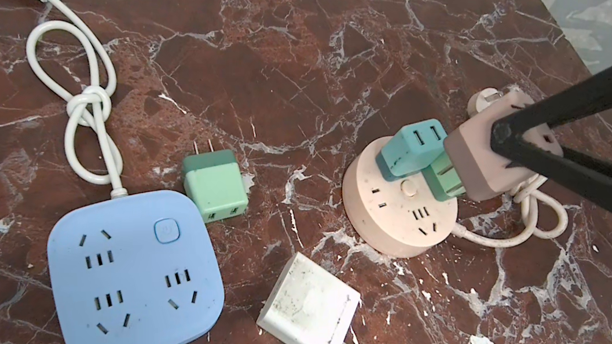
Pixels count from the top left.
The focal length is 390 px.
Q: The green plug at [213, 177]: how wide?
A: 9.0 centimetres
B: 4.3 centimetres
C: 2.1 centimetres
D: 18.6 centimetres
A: B
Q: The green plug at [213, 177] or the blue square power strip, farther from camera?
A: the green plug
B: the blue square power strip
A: A
